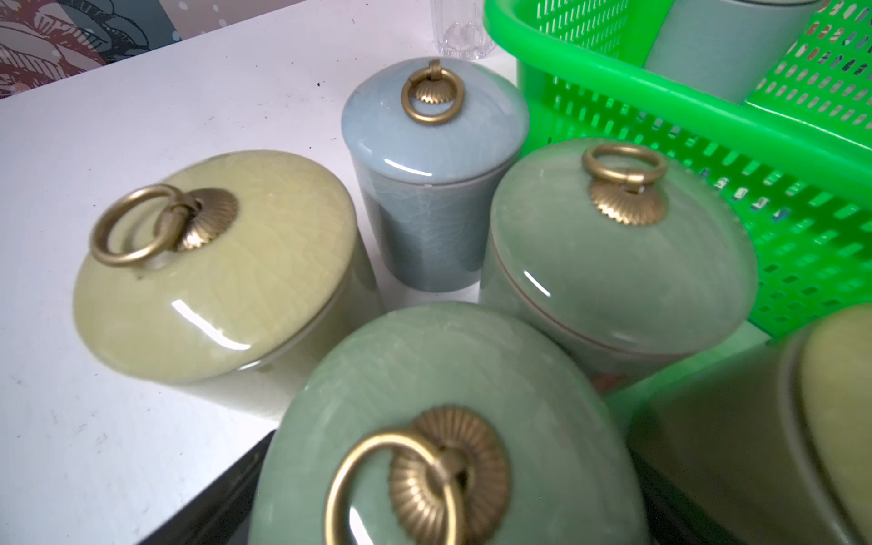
the grey-green tea canister @ (622, 260) lateral displacement from the fingertips = 0.050 m to the right
jaw tip to the bright green basket @ (791, 171) distance = 0.141 m
gripper advance needed to reach the grey-green tea canister @ (622, 260) = 0.014 m
Vertical end effector aim correction toward the grey-green tea canister @ (622, 260) (wrist cam) = up
